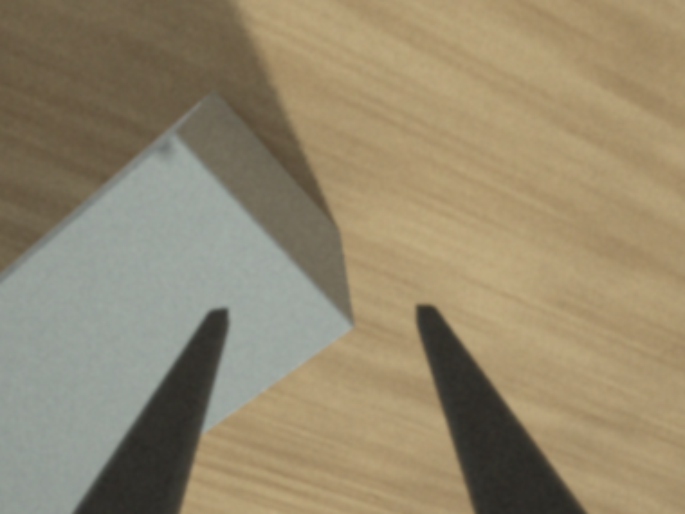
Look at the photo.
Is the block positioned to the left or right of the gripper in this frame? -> Left.
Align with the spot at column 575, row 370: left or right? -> Right.
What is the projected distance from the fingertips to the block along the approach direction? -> 1.6 cm.
